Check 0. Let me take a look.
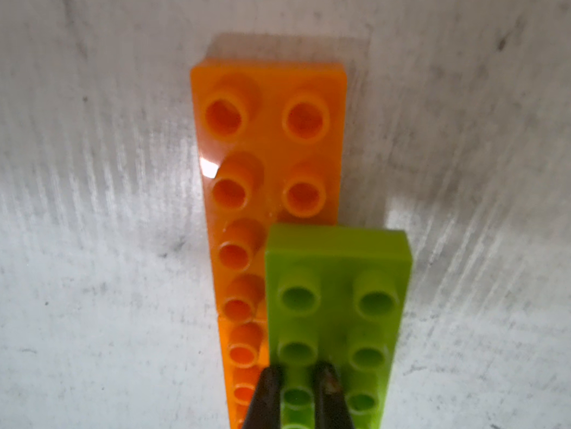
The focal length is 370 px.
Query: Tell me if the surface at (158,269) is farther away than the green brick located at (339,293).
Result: Yes.
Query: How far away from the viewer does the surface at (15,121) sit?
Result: 9.1 centimeters.
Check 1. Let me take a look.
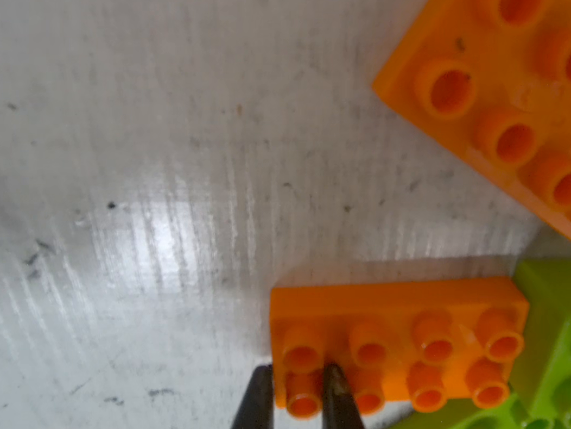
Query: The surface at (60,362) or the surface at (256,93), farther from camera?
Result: The surface at (60,362).
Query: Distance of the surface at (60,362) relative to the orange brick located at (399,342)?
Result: 9.7 centimeters.
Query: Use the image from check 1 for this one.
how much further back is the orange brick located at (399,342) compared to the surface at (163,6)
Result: 2.1 centimeters.
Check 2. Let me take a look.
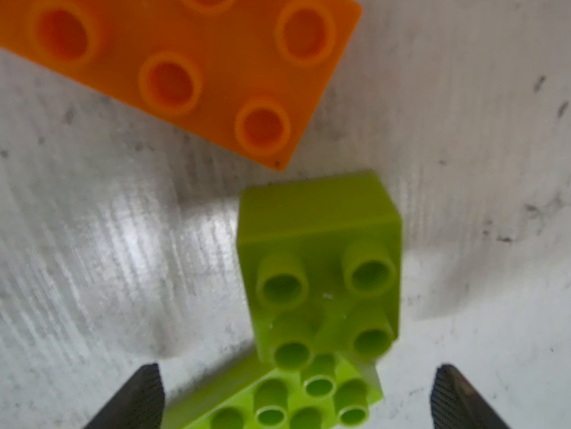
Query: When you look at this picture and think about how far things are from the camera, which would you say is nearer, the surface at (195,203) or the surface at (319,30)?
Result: The surface at (319,30).
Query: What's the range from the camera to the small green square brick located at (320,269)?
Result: 7.2 centimeters.
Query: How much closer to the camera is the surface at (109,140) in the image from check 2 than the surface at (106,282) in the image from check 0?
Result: 3.6 centimeters.
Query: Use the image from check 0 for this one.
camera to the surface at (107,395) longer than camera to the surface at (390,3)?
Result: Yes.
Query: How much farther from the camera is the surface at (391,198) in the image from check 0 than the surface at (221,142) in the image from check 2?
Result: 3.0 centimeters.
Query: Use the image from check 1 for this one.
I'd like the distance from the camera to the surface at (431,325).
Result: 8.9 centimeters.
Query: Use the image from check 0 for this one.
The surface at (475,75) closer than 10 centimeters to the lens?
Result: Yes.
